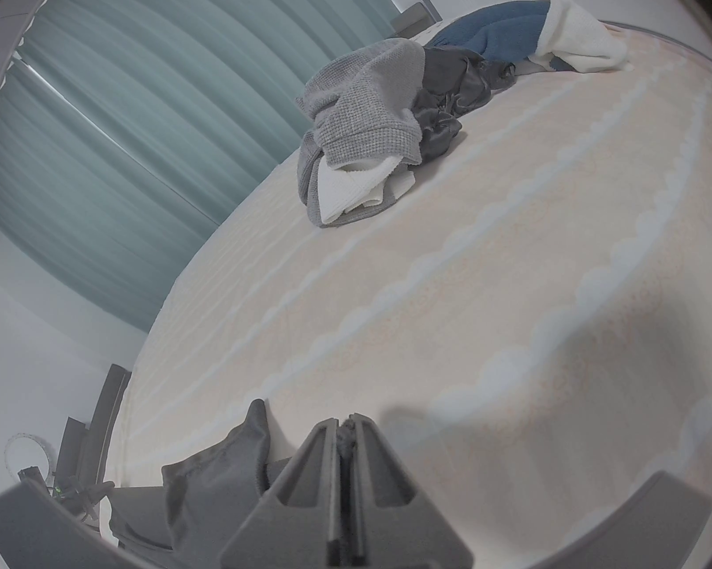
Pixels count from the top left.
camera-nearest of the point at (x=168, y=289) and the point at (x=412, y=209):
The point at (x=412, y=209)
the point at (x=429, y=243) z-depth:
15.2 cm
the point at (x=449, y=477) observed depth:
7.1 cm
d(the point at (x=299, y=167), the point at (x=429, y=243)):
25.0 cm
viewer distance to the point at (x=299, y=167):
30.9 cm
the point at (x=231, y=438) z-depth:
13.8 cm
range to the point at (x=415, y=231):
16.7 cm
